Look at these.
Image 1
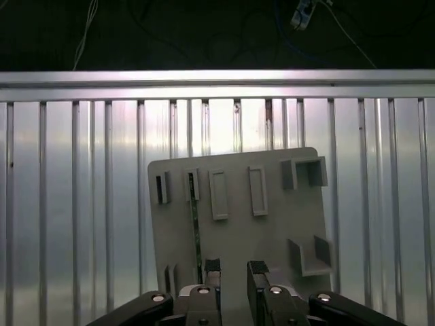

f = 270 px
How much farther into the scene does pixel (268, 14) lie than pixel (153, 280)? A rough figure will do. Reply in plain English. by 84 centimeters
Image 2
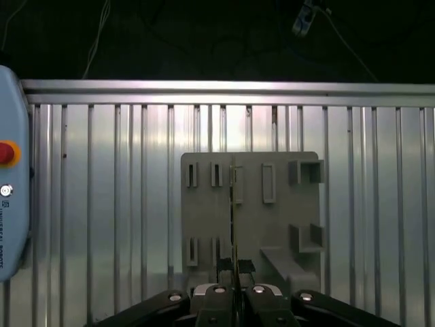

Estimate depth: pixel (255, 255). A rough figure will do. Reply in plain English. It's roughly 40 centimeters from the lens.
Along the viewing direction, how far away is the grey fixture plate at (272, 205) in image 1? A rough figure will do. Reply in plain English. Somewhere near 32 centimeters.
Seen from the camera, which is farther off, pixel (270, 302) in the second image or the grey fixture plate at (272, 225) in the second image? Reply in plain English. I think the grey fixture plate at (272, 225) in the second image.
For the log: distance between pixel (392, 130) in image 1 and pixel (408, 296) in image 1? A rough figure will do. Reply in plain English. Somewhere around 21 centimeters.
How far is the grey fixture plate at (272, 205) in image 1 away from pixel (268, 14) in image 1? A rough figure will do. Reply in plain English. Best guess: 111 centimeters.
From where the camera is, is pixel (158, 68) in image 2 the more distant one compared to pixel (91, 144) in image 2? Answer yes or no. yes
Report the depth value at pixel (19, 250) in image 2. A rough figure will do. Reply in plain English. Estimated at 36 centimeters.
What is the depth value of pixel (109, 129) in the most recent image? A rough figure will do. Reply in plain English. About 40 centimeters from the camera.
